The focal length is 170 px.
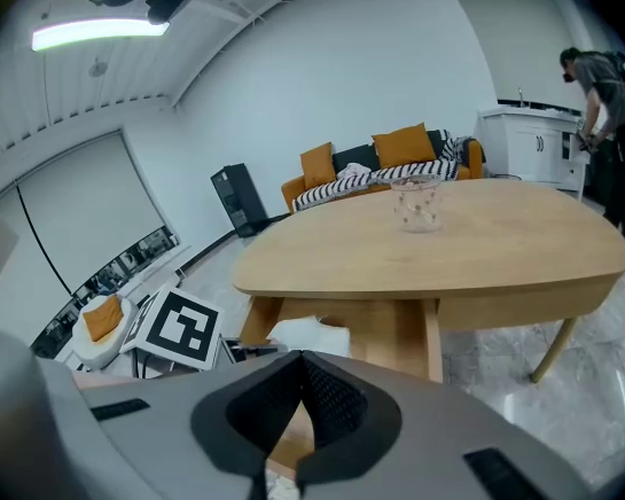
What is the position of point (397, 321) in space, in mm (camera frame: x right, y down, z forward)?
(145, 119, 262)

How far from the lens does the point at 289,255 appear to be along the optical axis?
0.379 metres

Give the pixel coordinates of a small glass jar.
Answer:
(416, 203)

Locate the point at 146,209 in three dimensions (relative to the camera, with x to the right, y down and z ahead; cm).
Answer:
(-249.2, -68.2, 197.1)

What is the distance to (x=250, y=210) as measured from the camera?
2.423 metres

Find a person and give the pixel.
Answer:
[607, 98]

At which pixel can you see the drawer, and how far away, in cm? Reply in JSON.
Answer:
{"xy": [400, 337], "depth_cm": 24.2}

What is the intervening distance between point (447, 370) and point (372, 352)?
0.370 metres

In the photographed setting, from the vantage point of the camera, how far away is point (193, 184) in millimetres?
2483

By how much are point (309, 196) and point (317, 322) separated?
146.2cm

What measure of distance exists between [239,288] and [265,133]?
7.723ft

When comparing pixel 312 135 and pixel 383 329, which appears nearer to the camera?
pixel 383 329

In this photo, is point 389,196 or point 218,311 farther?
point 389,196

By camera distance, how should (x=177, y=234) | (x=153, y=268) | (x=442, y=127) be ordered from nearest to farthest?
(x=442, y=127) < (x=153, y=268) < (x=177, y=234)

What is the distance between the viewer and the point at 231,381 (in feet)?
0.223

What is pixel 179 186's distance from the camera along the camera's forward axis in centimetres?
229.1

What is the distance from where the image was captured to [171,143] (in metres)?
2.112

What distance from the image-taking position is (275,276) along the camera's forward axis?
31.8 cm

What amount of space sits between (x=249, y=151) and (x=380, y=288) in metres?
2.647

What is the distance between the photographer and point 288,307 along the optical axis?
37.7cm
